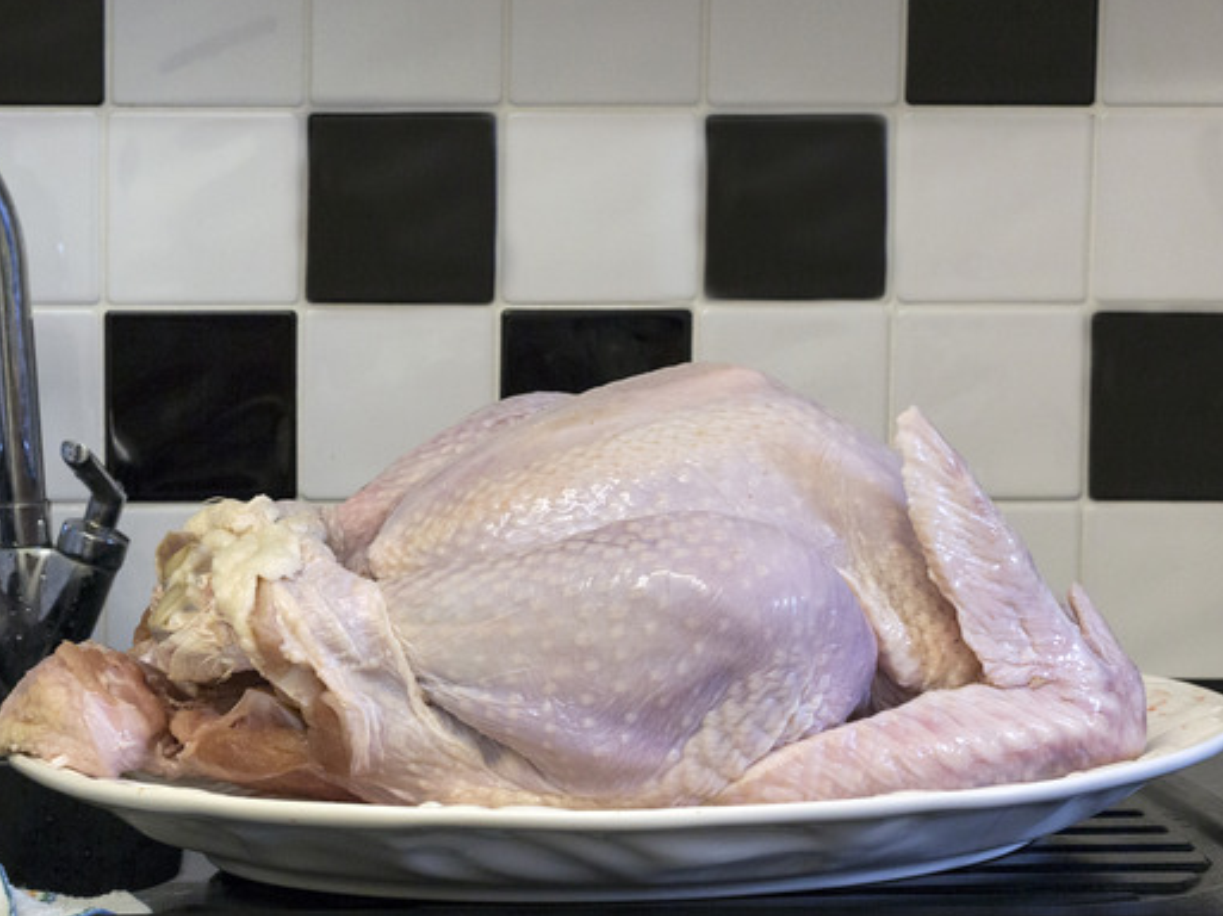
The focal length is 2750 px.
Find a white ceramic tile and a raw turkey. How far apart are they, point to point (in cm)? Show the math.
White ceramic tile: pixel (992, 206), depth ≈ 141.9 cm
Raw turkey: pixel (609, 623), depth ≈ 104.1 cm
Gap in the image plane ≈ 30.8 cm
Depth gap = 141.9 − 104.1 = 37.8 cm
Straight-line distance = √(gap in the image plane² + depth gap²) = √(30.8² + 37.8²) = 48.8 cm
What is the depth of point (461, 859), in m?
1.027
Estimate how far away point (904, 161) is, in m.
1.415
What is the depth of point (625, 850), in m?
1.020
